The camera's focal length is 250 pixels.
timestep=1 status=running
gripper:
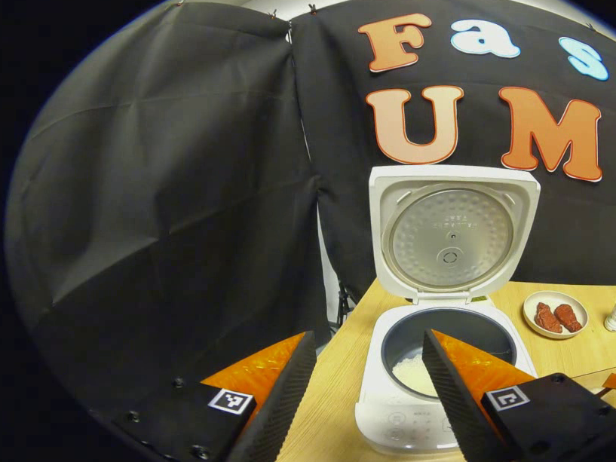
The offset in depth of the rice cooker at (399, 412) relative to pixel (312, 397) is -0.206 m.
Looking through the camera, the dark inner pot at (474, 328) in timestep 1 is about 0.308 m away.
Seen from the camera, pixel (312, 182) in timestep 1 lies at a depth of 1.051 m.
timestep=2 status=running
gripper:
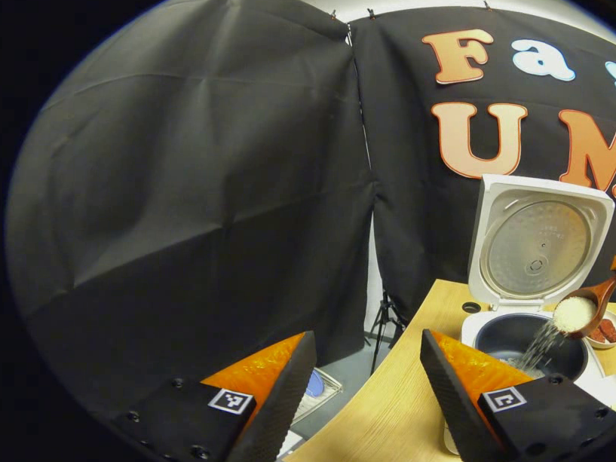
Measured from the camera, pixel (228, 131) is 0.484 m away.
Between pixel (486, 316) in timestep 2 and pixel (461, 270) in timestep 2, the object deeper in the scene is pixel (461, 270) in timestep 2.
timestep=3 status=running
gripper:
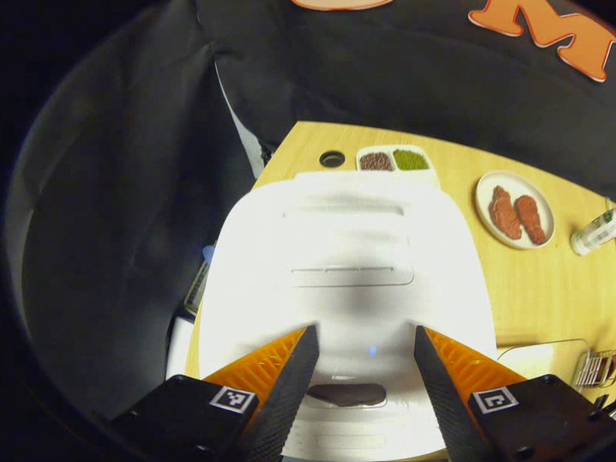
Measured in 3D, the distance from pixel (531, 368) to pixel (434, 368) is 0.359 m.
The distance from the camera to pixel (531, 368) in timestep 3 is 0.202 m.
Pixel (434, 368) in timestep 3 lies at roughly 0.095 m from the camera.
